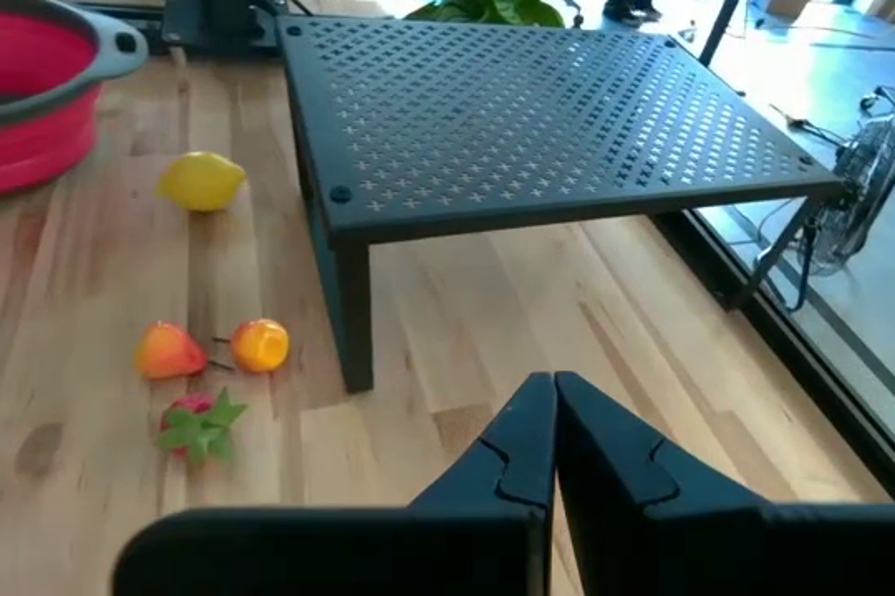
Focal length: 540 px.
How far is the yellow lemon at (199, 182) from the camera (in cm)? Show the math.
Real size ≈ 4.4 cm
Endpoints: (186, 207), (215, 155)
Size in pixels = √((215 − 186)² + (207 − 155)²) = 60 px
Depth = focal length × real size ÷ size in pixels = 540 × 4.4 ÷ 60 = 39.6 cm
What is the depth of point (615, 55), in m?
0.413
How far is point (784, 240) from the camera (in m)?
0.415
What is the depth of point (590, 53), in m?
0.406
